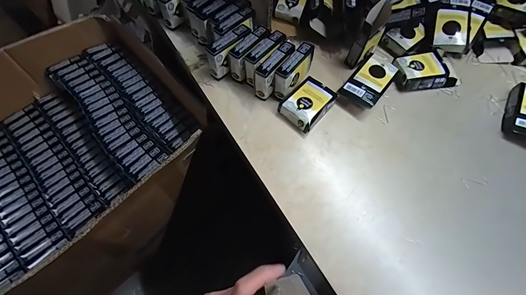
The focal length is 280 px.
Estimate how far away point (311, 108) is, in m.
0.395
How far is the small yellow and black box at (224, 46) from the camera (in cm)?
41.7
